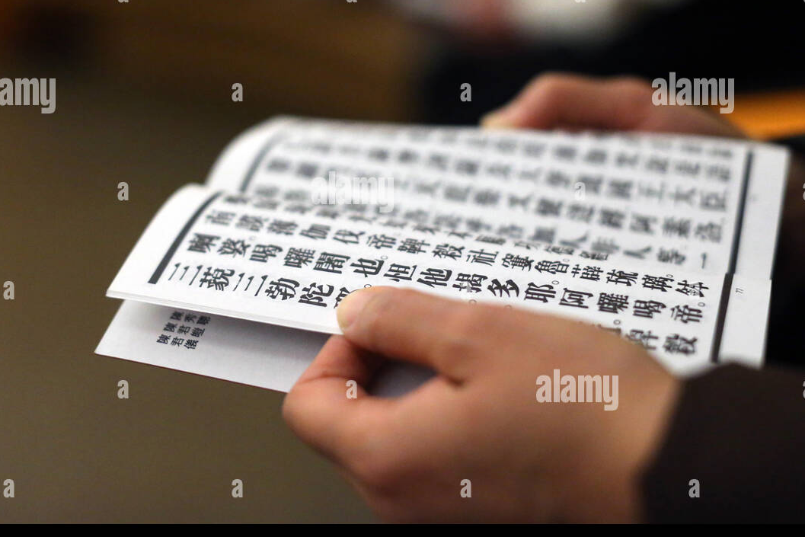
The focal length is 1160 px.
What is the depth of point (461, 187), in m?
0.368
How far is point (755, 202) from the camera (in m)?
0.346
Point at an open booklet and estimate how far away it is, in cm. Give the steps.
Pixel: (452, 241)
Endpoints: (126, 261), (774, 222)
Apparent size = √((774 - 126)² + (261 - 222)²) = 649 px
Actual size ≈ 18.0 cm
Depth = focal length · actual size / apparent size = 1160 · 18.0 / 649 = 32.2 cm
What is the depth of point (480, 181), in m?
0.369
